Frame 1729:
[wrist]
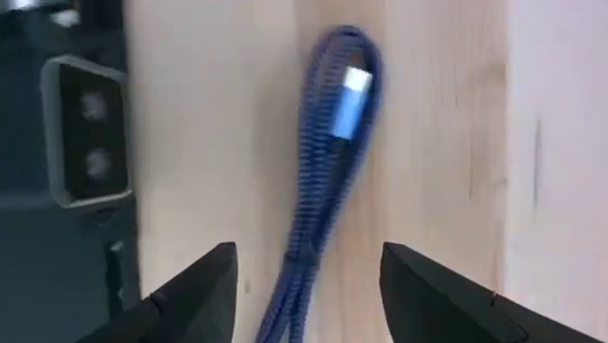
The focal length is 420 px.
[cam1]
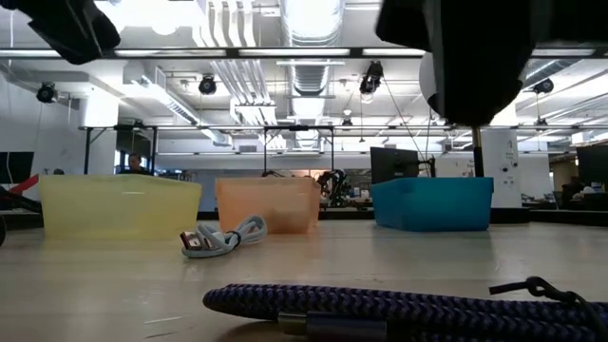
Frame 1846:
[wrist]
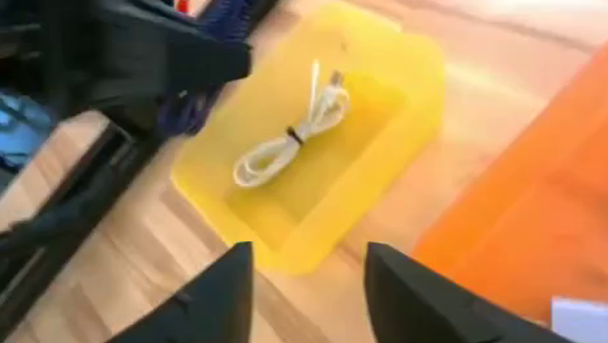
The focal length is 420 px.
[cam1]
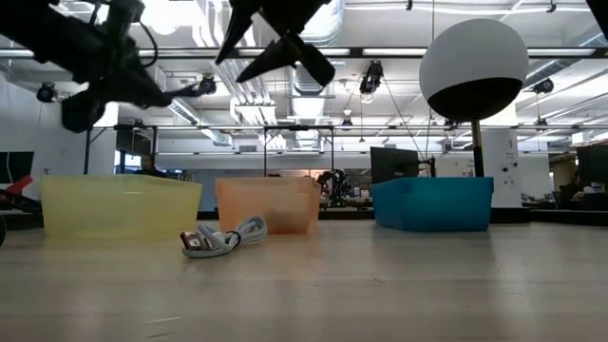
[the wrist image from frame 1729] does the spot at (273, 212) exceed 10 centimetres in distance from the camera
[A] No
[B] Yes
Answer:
B
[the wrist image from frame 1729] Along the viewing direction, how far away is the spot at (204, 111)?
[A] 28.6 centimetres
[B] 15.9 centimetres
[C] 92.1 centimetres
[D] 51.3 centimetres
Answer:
B
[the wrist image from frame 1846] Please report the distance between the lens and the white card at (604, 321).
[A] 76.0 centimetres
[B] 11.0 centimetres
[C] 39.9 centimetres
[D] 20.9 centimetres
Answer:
D
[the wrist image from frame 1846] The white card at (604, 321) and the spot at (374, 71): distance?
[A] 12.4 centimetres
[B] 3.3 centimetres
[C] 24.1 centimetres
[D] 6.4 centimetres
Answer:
C
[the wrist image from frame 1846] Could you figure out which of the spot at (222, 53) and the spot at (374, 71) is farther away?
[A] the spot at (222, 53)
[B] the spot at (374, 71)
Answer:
B
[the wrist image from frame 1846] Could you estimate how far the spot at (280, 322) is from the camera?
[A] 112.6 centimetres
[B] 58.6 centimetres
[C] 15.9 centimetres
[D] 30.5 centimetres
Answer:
D
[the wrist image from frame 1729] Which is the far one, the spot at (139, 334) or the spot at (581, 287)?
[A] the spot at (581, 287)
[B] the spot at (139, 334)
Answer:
A
